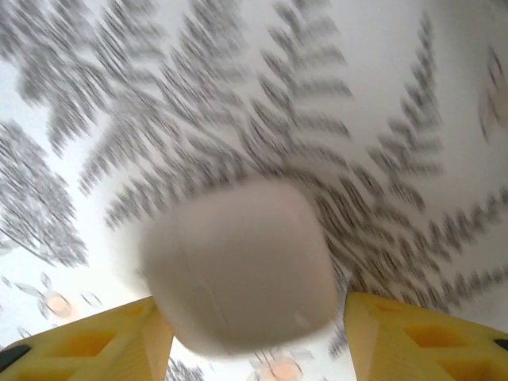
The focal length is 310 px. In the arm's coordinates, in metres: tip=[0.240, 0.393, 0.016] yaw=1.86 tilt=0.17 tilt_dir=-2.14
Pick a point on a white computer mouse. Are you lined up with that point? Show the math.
White computer mouse: at (236, 262)
Where the gripper would land: (260, 308)
Error right in the image ≈ -0.005 m
Error up in the image ≈ 0.022 m
Image right, in the arm's axes = (cos(yaw), sin(yaw)) = (cos(1.86), sin(1.86)) = (-0.285, 0.958)
Image up, in the arm's axes = (-sin(yaw), cos(yaw)) = (-0.958, -0.285)
Move = error right × image right + error up × image up = -0.005 × (-0.285, 0.958) + 0.022 × (-0.958, -0.285) = (-0.020, -0.011) m
Goal = tip + move = (0.240, 0.393) + (-0.020, -0.011) = (0.220, 0.382) m
Distance to move = √((-0.020)² + (-0.011)²) = 0.023 m
Lined up (within 0.02 m)? 0.023 ≥ 0.02, so no
